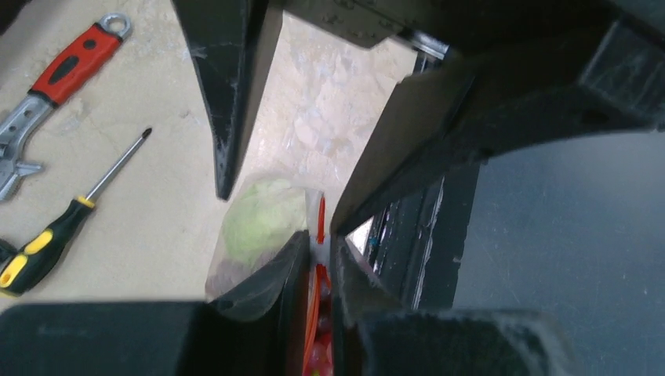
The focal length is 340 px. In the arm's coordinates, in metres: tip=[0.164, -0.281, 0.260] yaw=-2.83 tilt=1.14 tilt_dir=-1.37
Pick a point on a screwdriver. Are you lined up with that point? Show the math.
Screwdriver: at (33, 262)
Where the gripper would land if lowered straight down: (280, 271)
Gap right in the picture ≈ -0.225 m
Gap up in the picture ≈ 0.004 m
Picture right, in the arm's axes = (cos(yaw), sin(yaw)) = (cos(-2.83), sin(-2.83)) = (-0.952, -0.307)
Picture up, in the arm's axes = (-sin(yaw), cos(yaw)) = (0.307, -0.952)
Move = gap right · picture right + gap up · picture up = -0.225 · (-0.952, -0.307) + 0.004 · (0.307, -0.952) = (0.215, 0.065) m
Target = tip + move = (0.164, -0.281) + (0.215, 0.065) = (0.379, -0.216) m
Distance to move = √(0.215² + 0.065²) = 0.225 m
Lined up (within 0.02 m)? 0.225 ≥ 0.02, so no
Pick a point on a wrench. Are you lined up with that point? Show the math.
Wrench: at (84, 56)
Where the gripper would land if lowered straight down: (280, 271)
Gap right in the picture ≈ -0.227 m
Gap up in the picture ≈ 0.224 m
Picture right, in the arm's axes = (cos(yaw), sin(yaw)) = (cos(-2.83), sin(-2.83)) = (-0.952, -0.307)
Picture up, in the arm's axes = (-sin(yaw), cos(yaw)) = (0.307, -0.952)
Move = gap right · picture right + gap up · picture up = -0.227 · (-0.952, -0.307) + 0.224 · (0.307, -0.952) = (0.285, -0.144) m
Target = tip + move = (0.164, -0.281) + (0.285, -0.144) = (0.449, -0.425) m
Distance to move = √(0.285² + (-0.144)²) = 0.319 m
Lined up (within 0.02 m)? 0.319 ≥ 0.02, so no
